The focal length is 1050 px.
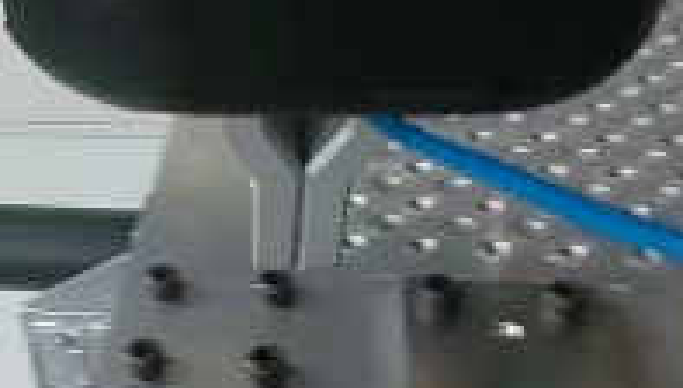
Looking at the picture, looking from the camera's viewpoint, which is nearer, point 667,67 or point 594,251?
point 594,251

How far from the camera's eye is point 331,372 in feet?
0.846

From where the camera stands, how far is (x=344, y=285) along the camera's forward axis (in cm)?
28.5

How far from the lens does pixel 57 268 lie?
345 millimetres

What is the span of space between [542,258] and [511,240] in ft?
0.034

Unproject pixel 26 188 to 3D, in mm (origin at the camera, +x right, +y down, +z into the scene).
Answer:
(-452, -7, 1474)

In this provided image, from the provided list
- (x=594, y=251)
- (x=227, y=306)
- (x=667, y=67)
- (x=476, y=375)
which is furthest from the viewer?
(x=667, y=67)

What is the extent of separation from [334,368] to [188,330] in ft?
0.128

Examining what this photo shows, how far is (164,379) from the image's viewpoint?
25.3 cm

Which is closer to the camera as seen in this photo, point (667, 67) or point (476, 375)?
point (476, 375)

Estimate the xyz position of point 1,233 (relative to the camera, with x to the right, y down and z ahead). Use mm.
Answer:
(-116, 14, 349)

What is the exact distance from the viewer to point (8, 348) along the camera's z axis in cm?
121.9

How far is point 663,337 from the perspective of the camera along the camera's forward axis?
0.891 feet

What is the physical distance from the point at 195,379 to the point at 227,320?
2.3cm

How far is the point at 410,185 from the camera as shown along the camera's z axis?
326 millimetres

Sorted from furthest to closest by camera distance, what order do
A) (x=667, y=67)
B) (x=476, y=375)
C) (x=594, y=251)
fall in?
(x=667, y=67) > (x=594, y=251) > (x=476, y=375)

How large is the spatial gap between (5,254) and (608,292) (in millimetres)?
192

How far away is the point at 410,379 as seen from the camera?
0.250 metres

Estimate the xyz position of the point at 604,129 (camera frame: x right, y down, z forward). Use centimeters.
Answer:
(8.4, -2.1, 35.4)

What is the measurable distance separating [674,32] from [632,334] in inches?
6.95

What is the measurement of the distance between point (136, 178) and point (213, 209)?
121.1cm

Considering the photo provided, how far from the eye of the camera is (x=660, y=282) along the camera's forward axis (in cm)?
29.0
